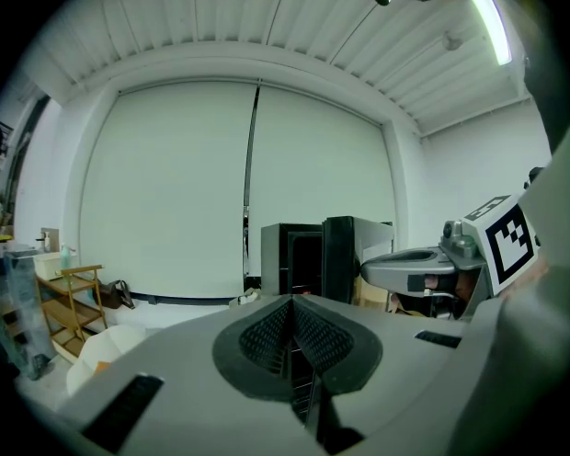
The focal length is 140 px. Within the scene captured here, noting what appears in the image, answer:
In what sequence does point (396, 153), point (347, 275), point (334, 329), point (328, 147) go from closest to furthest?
point (334, 329) < point (347, 275) < point (328, 147) < point (396, 153)

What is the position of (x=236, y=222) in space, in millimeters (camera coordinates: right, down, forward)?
(-361, -38, 1009)

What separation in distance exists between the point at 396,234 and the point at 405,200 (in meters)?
0.437

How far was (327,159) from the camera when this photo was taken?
1249 millimetres

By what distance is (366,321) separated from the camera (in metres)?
0.063

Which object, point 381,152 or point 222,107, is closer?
point 222,107

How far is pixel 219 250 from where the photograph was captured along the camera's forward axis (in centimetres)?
97.0

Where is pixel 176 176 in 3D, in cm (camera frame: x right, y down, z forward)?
(-83.4, -39.6, 87.3)

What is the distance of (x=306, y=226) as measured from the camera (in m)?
0.319

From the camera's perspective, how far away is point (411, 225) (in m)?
1.316

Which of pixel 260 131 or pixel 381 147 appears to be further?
pixel 381 147

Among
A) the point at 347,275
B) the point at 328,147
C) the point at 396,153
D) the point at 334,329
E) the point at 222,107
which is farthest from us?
the point at 396,153

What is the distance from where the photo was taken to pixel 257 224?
1.082 meters

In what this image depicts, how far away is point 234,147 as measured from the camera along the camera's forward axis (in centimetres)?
99.9

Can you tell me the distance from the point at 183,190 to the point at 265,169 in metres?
0.663

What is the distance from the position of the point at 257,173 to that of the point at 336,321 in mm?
1157

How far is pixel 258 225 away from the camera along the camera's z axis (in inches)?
42.71

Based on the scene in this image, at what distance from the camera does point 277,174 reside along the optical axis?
112.2 centimetres

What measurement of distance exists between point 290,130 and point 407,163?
62.97 inches

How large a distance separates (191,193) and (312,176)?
1.005 meters

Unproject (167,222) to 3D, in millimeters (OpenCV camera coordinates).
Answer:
(-873, -44, 863)

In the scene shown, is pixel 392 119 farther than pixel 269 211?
Yes

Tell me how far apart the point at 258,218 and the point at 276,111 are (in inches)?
41.94
